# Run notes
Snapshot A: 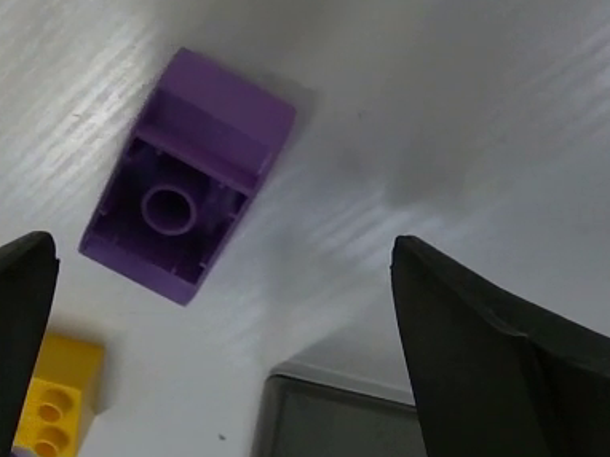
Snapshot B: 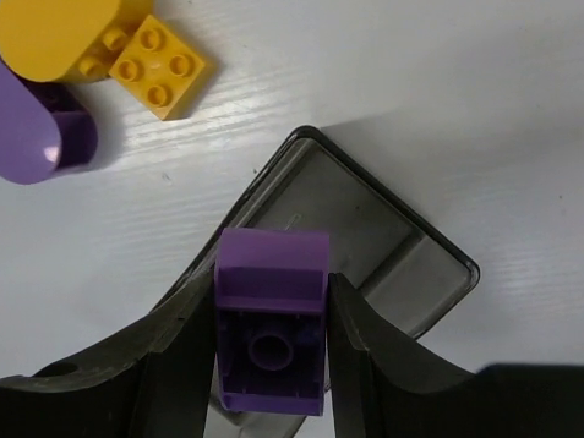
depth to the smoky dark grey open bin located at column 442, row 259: 0.224 m
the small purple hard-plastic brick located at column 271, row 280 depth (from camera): 0.132 m
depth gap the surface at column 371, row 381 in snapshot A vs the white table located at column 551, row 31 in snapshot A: 0.054 m
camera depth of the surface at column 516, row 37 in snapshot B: 0.199 m
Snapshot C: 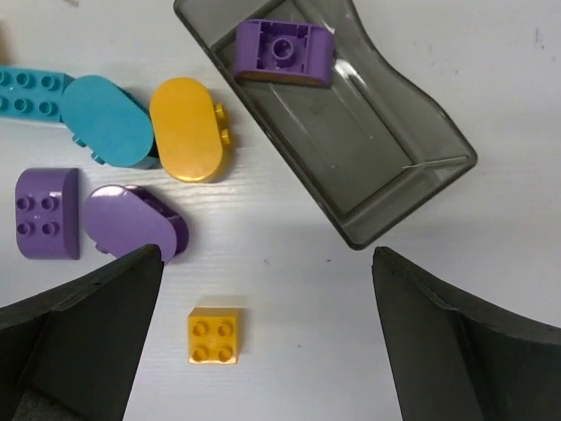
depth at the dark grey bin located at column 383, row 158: 0.262 m
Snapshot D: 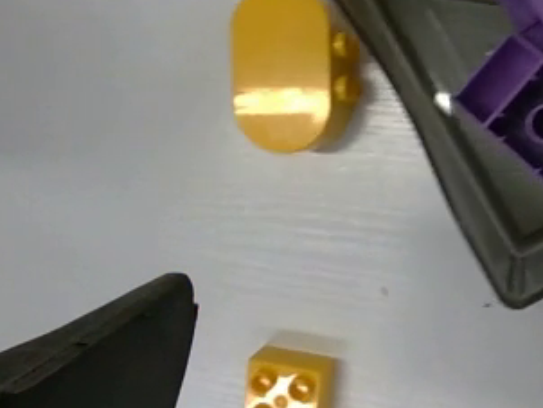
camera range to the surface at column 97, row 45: 0.322 m
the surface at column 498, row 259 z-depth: 0.233 m
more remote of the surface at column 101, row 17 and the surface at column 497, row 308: The surface at column 101, row 17
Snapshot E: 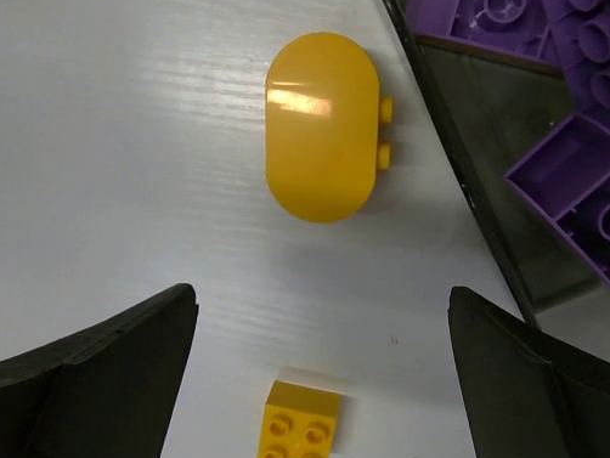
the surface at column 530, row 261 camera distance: 0.189 m
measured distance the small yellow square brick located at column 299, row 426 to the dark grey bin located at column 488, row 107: 0.152 m
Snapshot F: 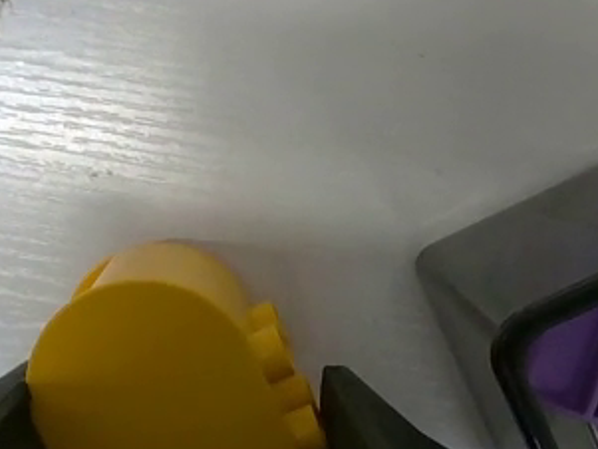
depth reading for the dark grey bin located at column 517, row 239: 0.151 m
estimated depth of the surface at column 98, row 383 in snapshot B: 0.062 m
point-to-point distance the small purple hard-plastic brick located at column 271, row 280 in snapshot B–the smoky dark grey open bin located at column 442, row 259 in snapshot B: 0.120 m
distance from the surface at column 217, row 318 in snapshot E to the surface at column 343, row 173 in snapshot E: 0.096 m
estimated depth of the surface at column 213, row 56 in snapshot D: 0.304 m
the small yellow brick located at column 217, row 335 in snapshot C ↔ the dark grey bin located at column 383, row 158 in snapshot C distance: 0.158 m
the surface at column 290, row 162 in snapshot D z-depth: 0.297 m
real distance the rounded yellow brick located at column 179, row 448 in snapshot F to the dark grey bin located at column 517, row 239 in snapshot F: 0.074 m
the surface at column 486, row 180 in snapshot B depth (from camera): 0.214 m
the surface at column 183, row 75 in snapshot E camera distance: 0.194 m
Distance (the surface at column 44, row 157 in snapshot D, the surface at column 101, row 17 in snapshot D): 0.068 m
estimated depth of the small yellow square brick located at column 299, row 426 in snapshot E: 0.203 m
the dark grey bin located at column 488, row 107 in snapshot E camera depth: 0.178 m
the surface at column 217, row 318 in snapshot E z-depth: 0.217 m
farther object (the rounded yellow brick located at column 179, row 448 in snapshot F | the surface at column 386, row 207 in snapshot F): The surface at column 386, row 207 in snapshot F
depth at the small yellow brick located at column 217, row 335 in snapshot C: 0.253 m
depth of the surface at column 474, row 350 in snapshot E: 0.116 m
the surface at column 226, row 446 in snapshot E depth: 0.233 m
